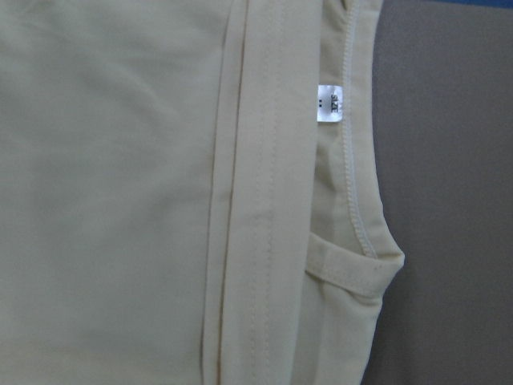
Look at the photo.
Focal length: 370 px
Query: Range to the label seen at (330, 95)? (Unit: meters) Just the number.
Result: 0.19
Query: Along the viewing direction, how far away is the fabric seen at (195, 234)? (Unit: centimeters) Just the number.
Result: 18
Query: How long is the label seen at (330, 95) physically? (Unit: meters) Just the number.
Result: 0.02
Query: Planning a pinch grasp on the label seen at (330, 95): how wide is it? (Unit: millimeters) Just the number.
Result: 12
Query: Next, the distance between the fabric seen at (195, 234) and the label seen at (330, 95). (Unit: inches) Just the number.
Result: 4
